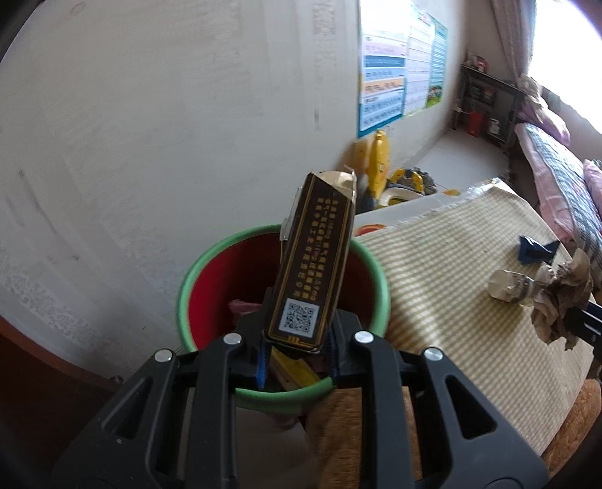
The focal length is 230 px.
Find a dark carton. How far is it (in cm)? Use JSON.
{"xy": [312, 263], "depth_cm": 8.5}
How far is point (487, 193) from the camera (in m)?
0.396
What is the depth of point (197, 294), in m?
0.278
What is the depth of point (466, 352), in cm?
20.3
